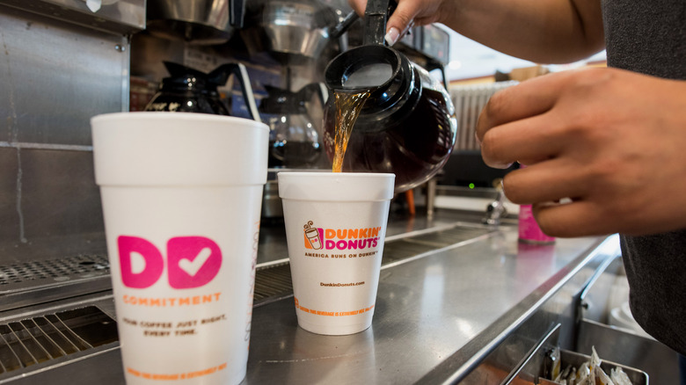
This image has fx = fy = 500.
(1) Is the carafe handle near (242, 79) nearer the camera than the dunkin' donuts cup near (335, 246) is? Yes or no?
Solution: no
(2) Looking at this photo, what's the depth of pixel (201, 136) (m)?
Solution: 0.257 meters
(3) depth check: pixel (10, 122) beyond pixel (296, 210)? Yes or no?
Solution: yes
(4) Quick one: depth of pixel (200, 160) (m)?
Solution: 0.257 meters
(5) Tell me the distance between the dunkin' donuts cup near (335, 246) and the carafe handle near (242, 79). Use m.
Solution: 0.428 meters
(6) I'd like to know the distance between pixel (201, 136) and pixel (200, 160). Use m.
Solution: 0.012 meters
